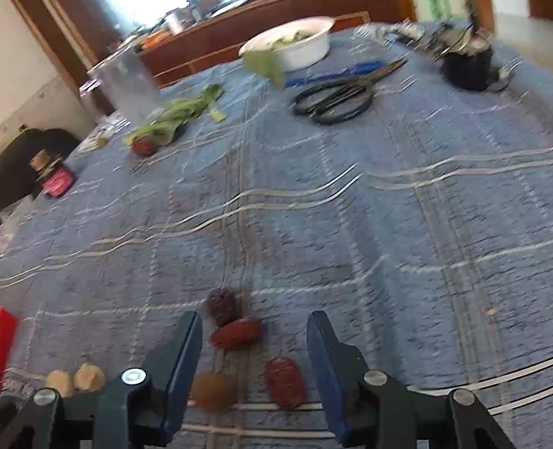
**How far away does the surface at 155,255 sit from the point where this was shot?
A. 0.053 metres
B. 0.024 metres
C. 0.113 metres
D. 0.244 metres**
D

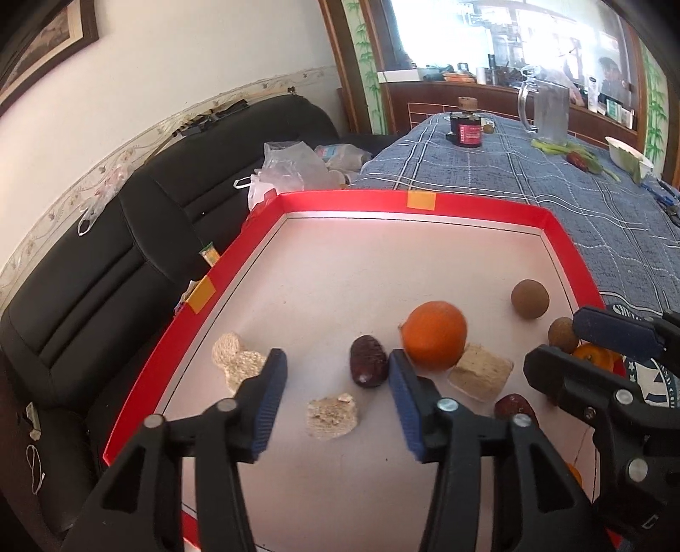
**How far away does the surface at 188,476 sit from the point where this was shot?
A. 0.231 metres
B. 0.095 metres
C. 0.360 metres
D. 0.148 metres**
B

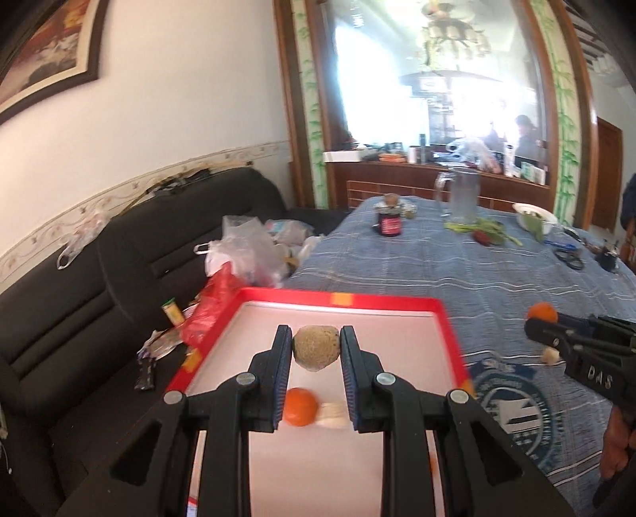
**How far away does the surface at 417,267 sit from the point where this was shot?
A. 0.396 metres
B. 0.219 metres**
A

